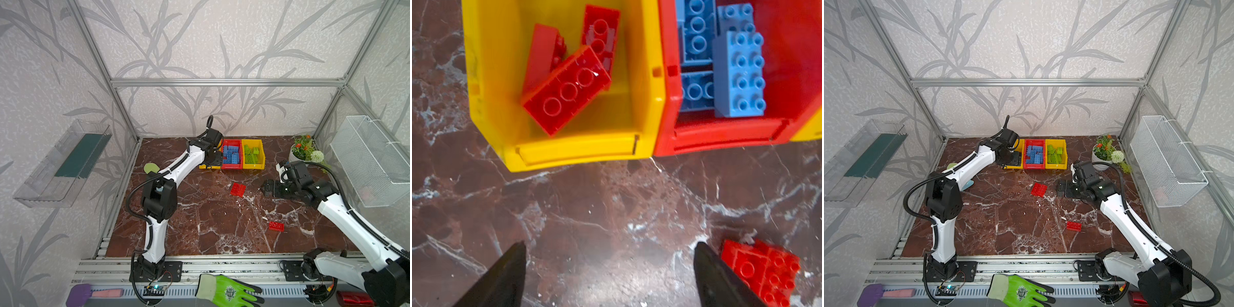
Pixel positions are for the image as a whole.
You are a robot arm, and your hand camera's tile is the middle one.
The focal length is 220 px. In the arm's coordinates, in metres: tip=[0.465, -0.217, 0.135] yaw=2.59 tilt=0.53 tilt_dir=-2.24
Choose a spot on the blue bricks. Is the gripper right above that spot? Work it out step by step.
Blue bricks: pixel (739, 73)
Spot straight below the gripper: (600, 191)
Gap right in the picture ~ 0.110 m
Gap up in the picture ~ 0.096 m
Picture right, in the arm's axes = (cos(yaw), sin(yaw)) = (cos(2.59), sin(2.59)) = (-0.852, 0.524)
Picture up, in the arm's axes = (-sin(yaw), cos(yaw)) = (-0.524, -0.852)
Move = gap right * picture right + gap up * picture up = 0.110 * (-0.852, 0.524) + 0.096 * (-0.524, -0.852) = (-0.144, -0.024) m
Goal = tip + move = (0.465, -0.217) + (-0.144, -0.024) = (0.321, -0.241) m
Distance to move = sqrt((-0.144)**2 + (-0.024)**2) = 0.146 m
Lined up (within 0.02 m)? 0.146 >= 0.02, so no
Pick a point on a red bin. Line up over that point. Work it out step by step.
Red bin: pixel (726, 138)
Spot straight below the gripper: (600, 191)
Gap right in the picture ~ 0.105 m
Gap up in the picture ~ 0.047 m
Picture right, in the arm's axes = (cos(yaw), sin(yaw)) = (cos(2.59), sin(2.59)) = (-0.852, 0.524)
Picture up, in the arm's axes = (-sin(yaw), cos(yaw)) = (-0.524, -0.852)
Move = gap right * picture right + gap up * picture up = 0.105 * (-0.852, 0.524) + 0.047 * (-0.524, -0.852) = (-0.114, 0.015) m
Goal = tip + move = (0.465, -0.217) + (-0.114, 0.015) = (0.351, -0.202) m
Distance to move = sqrt((-0.114)**2 + 0.015**2) = 0.115 m
Lined up before moving (within 0.02 m)? 0.115 >= 0.02, so no
